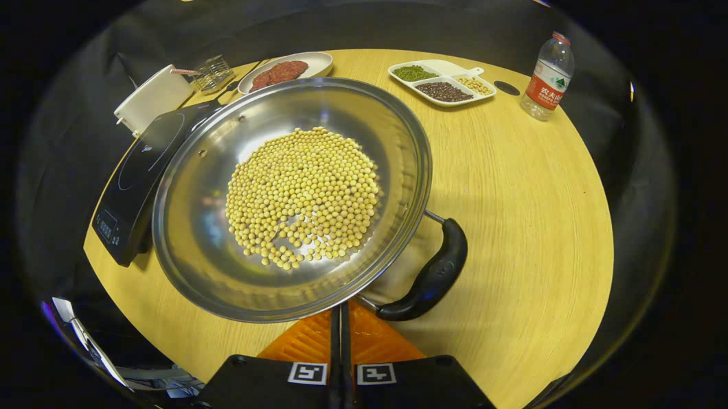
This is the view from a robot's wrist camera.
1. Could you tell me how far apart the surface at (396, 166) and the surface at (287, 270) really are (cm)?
13.1 cm.
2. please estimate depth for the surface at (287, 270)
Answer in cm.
16.3 cm.
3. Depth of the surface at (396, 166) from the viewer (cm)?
17.6 cm.
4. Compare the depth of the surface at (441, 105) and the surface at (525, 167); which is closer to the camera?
The surface at (525, 167).
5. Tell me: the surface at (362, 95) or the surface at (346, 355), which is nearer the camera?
The surface at (346, 355).
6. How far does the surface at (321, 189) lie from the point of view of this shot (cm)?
19.9 cm.
